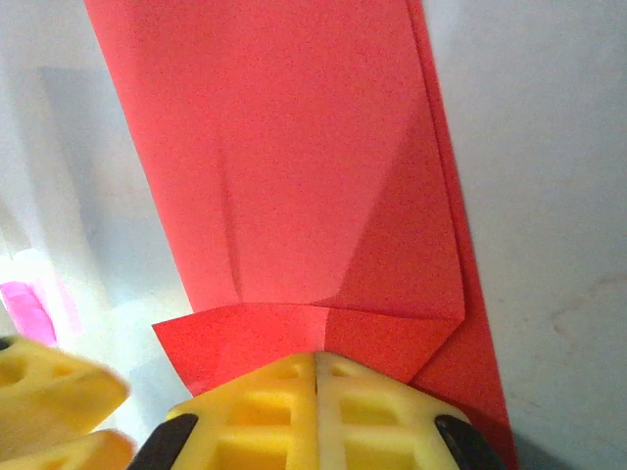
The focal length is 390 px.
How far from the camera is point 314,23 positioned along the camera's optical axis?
0.068 metres

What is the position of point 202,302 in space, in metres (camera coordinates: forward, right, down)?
(0.130, -0.037, 0.023)

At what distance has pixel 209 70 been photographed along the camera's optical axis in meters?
0.093

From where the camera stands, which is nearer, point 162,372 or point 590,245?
point 590,245

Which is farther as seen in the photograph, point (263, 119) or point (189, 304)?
point (189, 304)

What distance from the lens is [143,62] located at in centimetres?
11.4

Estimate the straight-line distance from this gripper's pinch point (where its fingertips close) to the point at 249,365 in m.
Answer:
0.030

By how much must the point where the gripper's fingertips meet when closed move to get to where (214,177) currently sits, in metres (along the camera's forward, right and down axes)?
(0.010, -0.028, -0.049)

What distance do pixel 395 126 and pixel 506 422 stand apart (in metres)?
0.053

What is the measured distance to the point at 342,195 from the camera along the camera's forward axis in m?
0.075

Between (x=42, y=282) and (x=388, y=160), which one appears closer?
(x=388, y=160)

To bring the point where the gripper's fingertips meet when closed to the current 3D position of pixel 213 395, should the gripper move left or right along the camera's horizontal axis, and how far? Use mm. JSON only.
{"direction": "left", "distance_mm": 19}

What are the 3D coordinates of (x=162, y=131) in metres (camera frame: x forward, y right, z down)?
(0.117, -0.046, -0.032)

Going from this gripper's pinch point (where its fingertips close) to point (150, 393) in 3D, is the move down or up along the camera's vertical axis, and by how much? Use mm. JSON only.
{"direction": "down", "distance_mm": 52}

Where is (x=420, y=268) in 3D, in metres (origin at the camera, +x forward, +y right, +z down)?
(0.067, 0.019, 0.006)

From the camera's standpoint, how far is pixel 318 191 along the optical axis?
79 millimetres

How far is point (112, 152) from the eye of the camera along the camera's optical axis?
5.96 inches

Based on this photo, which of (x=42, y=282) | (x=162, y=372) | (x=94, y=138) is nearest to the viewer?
(x=94, y=138)

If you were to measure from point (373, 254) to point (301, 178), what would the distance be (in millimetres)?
22

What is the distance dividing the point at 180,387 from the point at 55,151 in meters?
0.144

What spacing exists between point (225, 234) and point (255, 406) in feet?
0.164

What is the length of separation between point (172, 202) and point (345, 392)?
0.084m

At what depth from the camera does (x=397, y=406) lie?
0.226ft

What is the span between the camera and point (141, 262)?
0.532 ft

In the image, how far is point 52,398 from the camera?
0.112 metres

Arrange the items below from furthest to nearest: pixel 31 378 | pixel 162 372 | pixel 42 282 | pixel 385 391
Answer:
pixel 42 282, pixel 162 372, pixel 31 378, pixel 385 391
